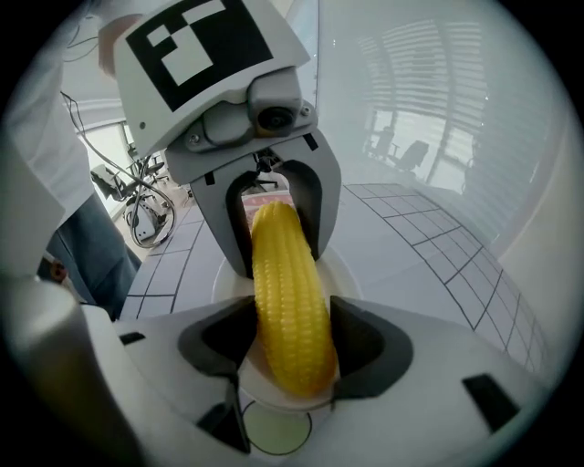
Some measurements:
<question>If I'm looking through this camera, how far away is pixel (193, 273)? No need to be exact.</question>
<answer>5 inches.</answer>
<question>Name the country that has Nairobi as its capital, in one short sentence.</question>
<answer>Nairobi is the capital of Kenya.</answer>
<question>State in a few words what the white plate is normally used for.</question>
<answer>Holding or serving food</answer>
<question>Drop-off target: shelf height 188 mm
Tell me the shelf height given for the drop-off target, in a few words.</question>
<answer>188 mm</answer>
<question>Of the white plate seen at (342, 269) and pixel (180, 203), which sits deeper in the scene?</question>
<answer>Pixel (180, 203).</answer>
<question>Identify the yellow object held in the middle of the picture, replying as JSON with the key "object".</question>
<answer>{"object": "corn cob"}</answer>
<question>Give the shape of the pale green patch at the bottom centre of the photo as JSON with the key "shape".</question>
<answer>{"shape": "round"}</answer>
